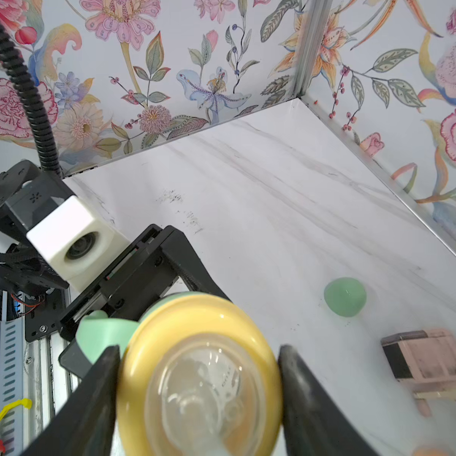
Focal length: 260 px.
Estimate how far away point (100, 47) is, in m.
0.535
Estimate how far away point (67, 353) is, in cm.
15.8
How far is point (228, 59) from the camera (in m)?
0.647
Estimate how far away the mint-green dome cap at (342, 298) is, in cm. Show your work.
Actual size ≈ 6.4 cm
Endpoints: (333, 311), (357, 280)
Size in pixels = √((357 − 333)² + (311 − 280)²) = 39 px
Depth = focal length × actual size ÷ size in pixels = 260 × 6.4 ÷ 39 = 42.7 cm
